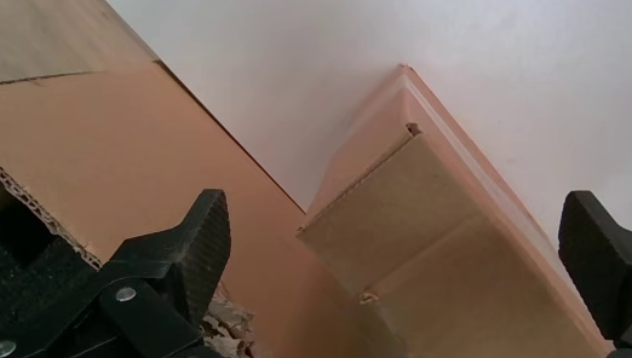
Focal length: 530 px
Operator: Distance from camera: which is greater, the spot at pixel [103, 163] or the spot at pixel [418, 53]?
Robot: The spot at pixel [418, 53]
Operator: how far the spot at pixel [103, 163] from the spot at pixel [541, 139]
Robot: Roughly 0.303 m
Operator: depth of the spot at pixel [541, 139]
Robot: Roughly 0.390 m
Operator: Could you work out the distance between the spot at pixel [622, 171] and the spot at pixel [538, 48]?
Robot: Roughly 0.118 m
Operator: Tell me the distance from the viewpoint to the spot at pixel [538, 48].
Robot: Roughly 0.368 m
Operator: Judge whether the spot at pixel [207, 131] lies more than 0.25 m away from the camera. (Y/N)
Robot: Y
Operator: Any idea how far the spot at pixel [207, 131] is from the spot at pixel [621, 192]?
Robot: Roughly 0.322 m
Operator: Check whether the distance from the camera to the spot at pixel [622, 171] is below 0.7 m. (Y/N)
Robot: Y
